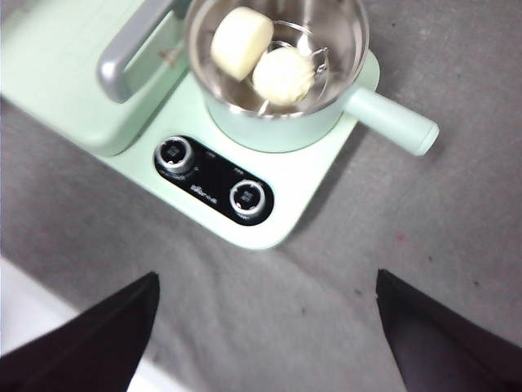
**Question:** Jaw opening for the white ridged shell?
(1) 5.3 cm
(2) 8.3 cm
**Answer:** 1

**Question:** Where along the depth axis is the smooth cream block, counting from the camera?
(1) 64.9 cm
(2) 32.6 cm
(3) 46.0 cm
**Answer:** 2

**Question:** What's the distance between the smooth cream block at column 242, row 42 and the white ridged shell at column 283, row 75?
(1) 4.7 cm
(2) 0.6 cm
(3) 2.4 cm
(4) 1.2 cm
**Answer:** 1

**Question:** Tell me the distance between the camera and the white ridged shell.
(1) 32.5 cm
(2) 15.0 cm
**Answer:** 1

